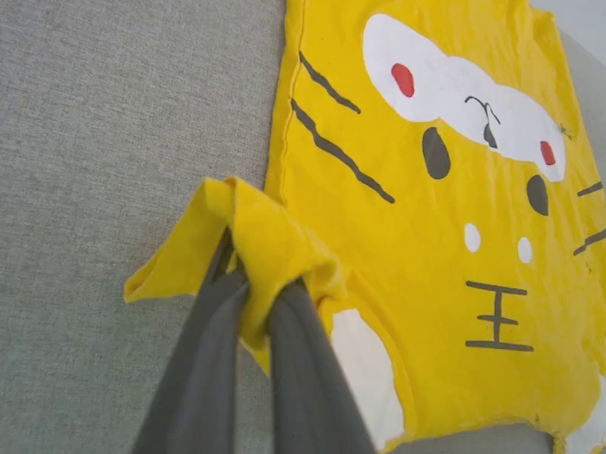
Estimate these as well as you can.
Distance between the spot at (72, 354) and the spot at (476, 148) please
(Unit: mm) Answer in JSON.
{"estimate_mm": 273}
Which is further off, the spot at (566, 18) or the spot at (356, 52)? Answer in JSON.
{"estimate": "spot at (566, 18)"}
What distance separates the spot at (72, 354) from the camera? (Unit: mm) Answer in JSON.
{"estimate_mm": 129}
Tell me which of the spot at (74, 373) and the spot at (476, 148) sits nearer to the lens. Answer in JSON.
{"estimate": "spot at (74, 373)"}
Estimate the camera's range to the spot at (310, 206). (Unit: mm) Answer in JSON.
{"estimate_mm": 184}
